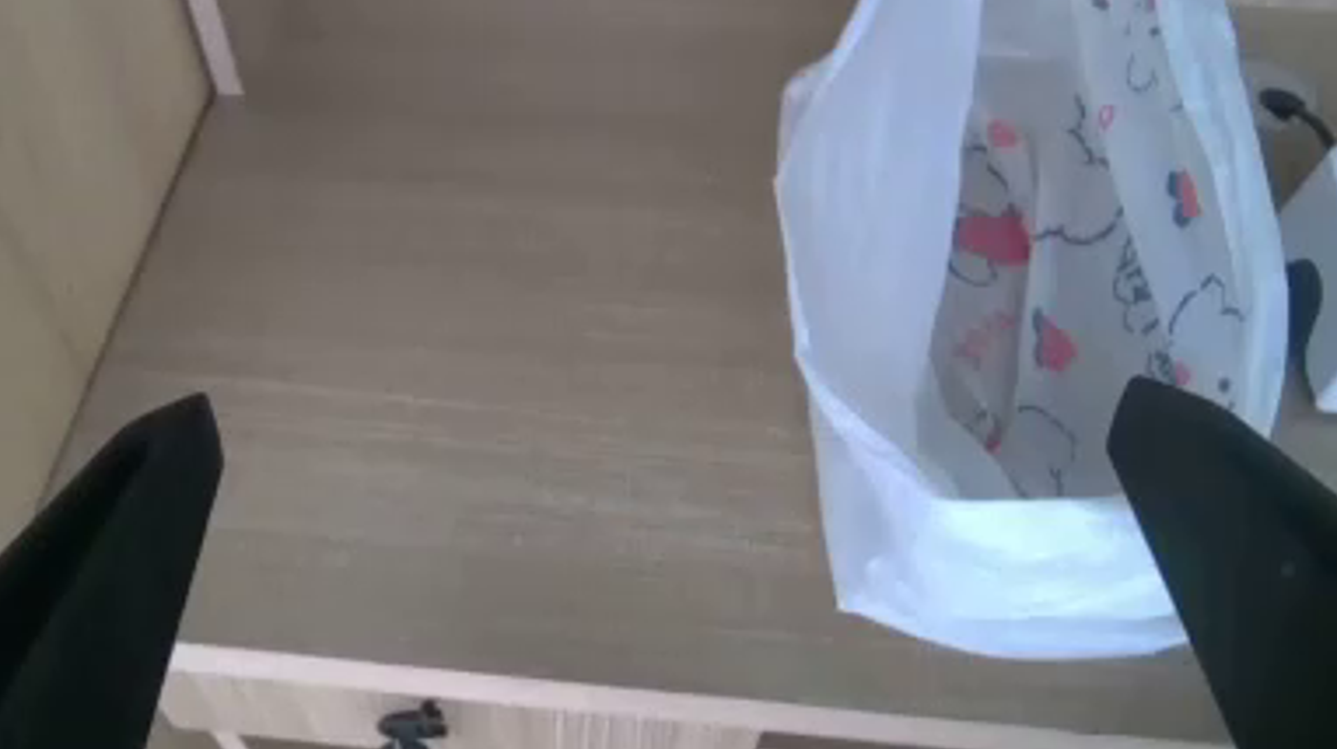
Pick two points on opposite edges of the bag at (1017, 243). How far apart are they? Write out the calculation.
True size ≈ 16.6 cm
Edges: (789, 270), (1273, 214)
Apparent size = √((1273 − 789)² + (270 − 214)²) = 487 px
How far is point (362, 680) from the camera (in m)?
0.456
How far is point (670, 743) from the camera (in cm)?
51.8
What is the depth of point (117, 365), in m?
0.523
